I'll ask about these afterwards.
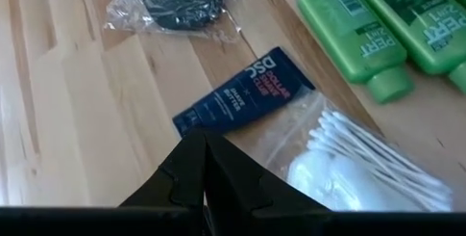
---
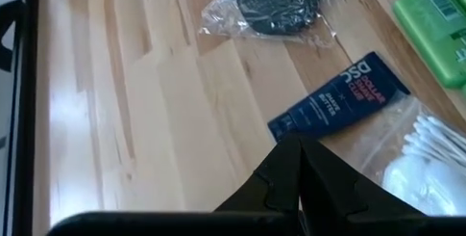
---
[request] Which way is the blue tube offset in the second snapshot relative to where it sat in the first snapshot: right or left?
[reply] right
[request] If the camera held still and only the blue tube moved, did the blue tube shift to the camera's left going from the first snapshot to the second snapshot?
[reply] no
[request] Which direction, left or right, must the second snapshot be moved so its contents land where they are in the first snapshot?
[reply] left
